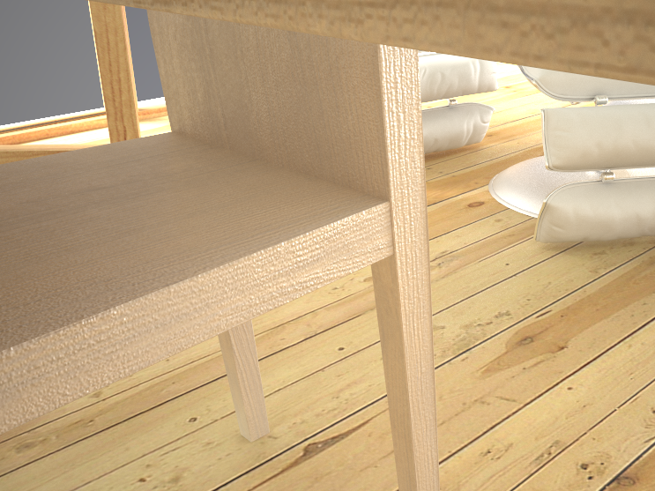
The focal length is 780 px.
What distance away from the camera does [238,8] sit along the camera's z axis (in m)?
0.22

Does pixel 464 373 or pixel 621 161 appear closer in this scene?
pixel 464 373

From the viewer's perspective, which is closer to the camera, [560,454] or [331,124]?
[331,124]

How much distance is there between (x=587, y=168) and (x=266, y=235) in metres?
1.14

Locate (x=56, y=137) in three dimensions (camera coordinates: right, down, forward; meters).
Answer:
(-0.74, -0.30, 2.18)

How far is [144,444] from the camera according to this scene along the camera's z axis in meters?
1.08

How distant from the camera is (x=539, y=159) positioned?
2063mm

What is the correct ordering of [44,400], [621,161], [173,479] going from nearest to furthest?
[44,400] < [173,479] < [621,161]

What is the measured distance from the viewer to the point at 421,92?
6.95ft

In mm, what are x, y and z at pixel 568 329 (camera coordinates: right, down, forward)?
(412, 143, 1318)

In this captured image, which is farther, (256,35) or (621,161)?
(621,161)

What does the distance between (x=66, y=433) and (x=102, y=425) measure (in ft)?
0.16

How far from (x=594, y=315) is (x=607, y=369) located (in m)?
0.18

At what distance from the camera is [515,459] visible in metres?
1.01

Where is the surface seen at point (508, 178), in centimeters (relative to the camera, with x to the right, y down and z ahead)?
(47, -17, 199)

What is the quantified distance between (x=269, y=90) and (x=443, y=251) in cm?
99

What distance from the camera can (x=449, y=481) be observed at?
38.4 inches

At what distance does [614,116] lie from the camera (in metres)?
1.51

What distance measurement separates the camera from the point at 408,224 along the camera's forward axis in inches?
26.3

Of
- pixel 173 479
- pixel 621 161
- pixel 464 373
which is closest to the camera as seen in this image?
pixel 173 479

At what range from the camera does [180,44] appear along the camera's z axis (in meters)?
0.81

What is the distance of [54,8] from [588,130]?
4.55ft

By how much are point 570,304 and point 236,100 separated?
86 cm
